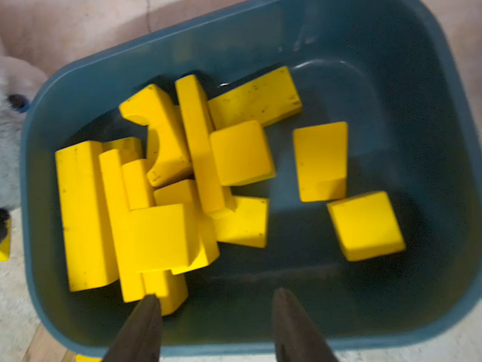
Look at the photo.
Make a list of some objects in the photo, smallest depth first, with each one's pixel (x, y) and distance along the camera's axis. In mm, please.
- yellow block: [165, 237]; 148 mm
- yellow block: [242, 154]; 153 mm
- yellow block: [366, 226]; 158 mm
- yellow block: [321, 151]; 167 mm
- yellow block: [216, 199]; 168 mm
- yellow block: [171, 289]; 173 mm
- yellow block: [184, 192]; 178 mm
- yellow block: [90, 254]; 185 mm
- yellow block: [152, 107]; 187 mm
- yellow block: [247, 226]; 189 mm
- yellow block: [110, 161]; 190 mm
- yellow block: [272, 97]; 196 mm
- yellow block: [133, 144]; 222 mm

